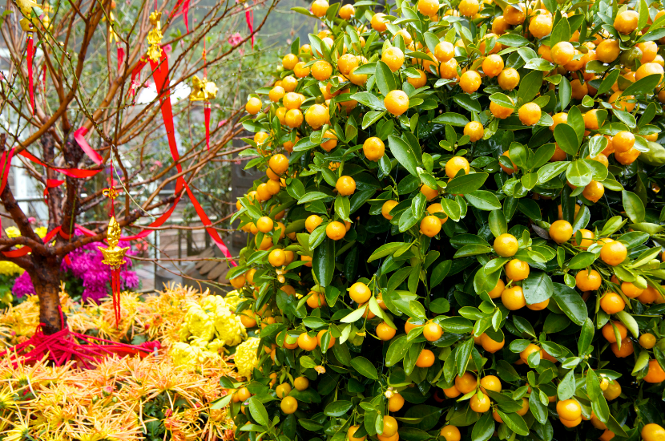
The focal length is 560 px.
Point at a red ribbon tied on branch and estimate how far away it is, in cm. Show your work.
Location: (30, 72)
Edges: (30, 32), (33, 115)
Size in pixels = √((33 - 30)² + (115 - 32)²) = 83 px
Physical size ≈ 15.8 cm
Distance from the camera = focal length · physical size / size in pixels = 560 · 15.8 / 83 = 106.6 cm
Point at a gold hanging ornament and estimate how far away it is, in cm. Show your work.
Location: (114, 255)
Edges: (111, 186), (116, 325)
Size in pixels = √((116 - 111)² + (325 - 186)²) = 139 px
Physical size ≈ 26.6 cm
Distance from the camera = focal length · physical size / size in pixels = 560 · 26.6 / 139 = 107.2 cm
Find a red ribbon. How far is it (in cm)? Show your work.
Location: (174, 147)
Edges: (151, 61), (233, 265)
Size in pixels = √((233 - 151)² + (265 - 61)²) = 220 px
Physical size ≈ 43.4 cm
Distance from the camera = focal length · physical size / size in pixels = 560 · 43.4 / 220 = 110.5 cm
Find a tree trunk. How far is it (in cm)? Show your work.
Location: (48, 293)
Edges: (43, 257), (53, 333)
Size in pixels = √((53 - 43)² + (333 - 257)²) = 77 px
Physical size ≈ 16.5 cm
Distance from the camera = focal length · physical size / size in pixels = 560 · 16.5 / 77 = 120.0 cm
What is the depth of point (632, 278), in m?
0.659
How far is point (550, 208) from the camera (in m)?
0.749
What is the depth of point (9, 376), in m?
1.013
